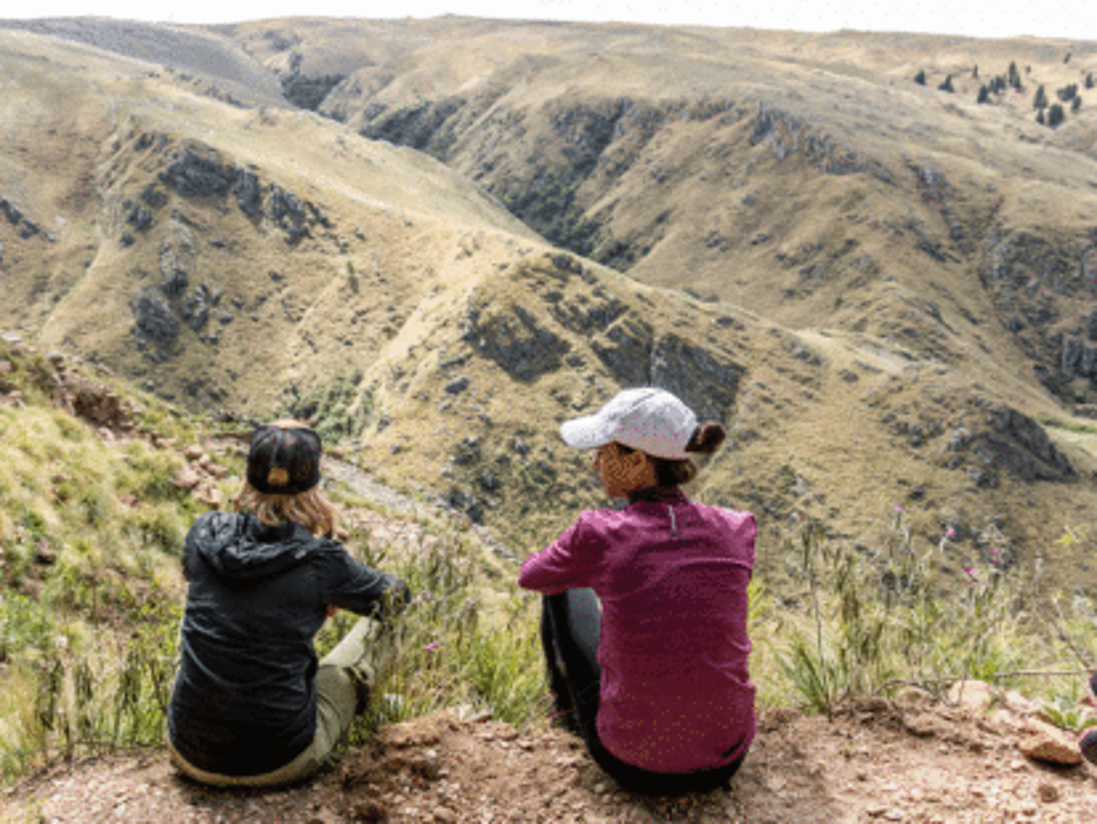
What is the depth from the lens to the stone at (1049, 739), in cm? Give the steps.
Opposite edges: (1020, 733), (1082, 758)
Real span across the line of sight ≈ 24.4 cm
Apparent span = √((1082 − 1020)² + (758 − 733)²) = 67 px
Focal length ≈ 710 px
Distance = focal length × real span / apparent span = 710 × 24.4 / 67 = 258.6 cm
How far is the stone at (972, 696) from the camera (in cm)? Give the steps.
Opposite edges: (947, 697), (993, 697)
Real span across the line of sight ≈ 20.2 cm
Apparent span = 993 − 947 = 46 px
Distance = focal length × real span / apparent span = 710 × 20.2 / 46 = 311.8 cm
